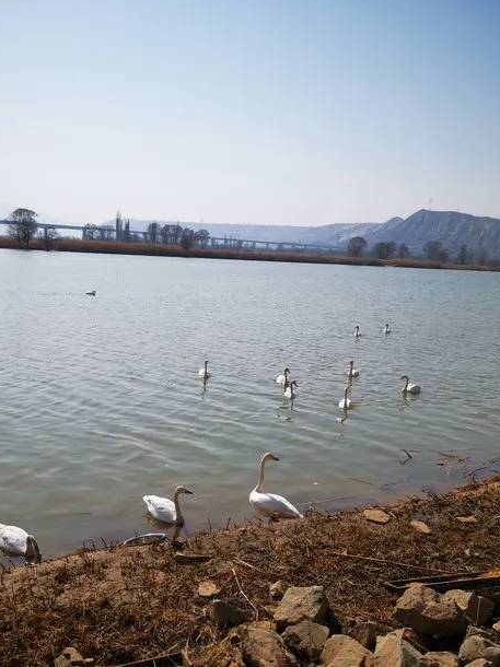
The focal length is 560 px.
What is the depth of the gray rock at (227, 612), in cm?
474.2
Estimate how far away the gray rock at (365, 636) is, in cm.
444.9
